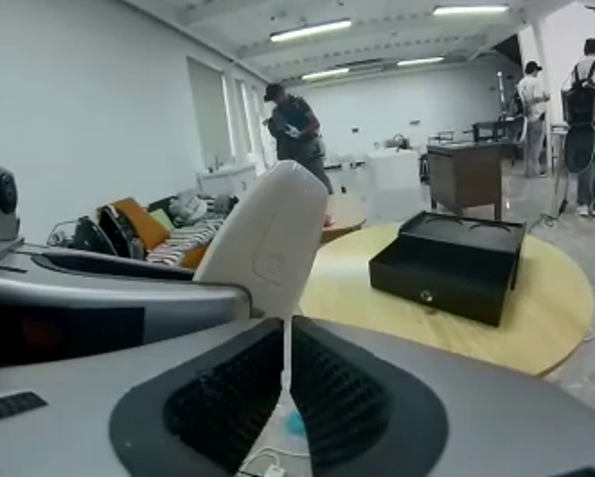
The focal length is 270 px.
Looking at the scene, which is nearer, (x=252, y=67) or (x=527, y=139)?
(x=527, y=139)

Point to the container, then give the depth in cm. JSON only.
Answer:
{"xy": [448, 260], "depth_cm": 56.5}

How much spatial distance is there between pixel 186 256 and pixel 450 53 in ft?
20.287

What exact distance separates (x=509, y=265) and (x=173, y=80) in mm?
3785

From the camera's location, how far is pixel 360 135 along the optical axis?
210.39 inches

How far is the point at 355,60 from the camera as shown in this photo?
4.819 meters

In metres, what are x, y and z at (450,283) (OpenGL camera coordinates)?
(0.252, -0.081, -0.429)

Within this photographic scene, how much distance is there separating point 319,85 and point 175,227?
4300mm

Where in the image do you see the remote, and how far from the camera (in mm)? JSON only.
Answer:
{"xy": [268, 233], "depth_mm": 139}

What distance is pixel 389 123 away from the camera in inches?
203.89

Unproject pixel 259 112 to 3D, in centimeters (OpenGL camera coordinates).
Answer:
(-80.2, 265.0, -531.4)

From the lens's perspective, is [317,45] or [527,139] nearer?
[527,139]

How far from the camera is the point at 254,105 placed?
5156 millimetres

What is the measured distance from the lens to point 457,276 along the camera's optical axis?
550 millimetres

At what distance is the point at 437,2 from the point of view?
123.87 inches

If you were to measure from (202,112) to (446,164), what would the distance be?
10.915ft

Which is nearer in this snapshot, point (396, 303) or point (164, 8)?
point (396, 303)

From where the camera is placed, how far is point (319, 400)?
96mm

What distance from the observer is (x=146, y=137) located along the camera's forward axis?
101.78 inches
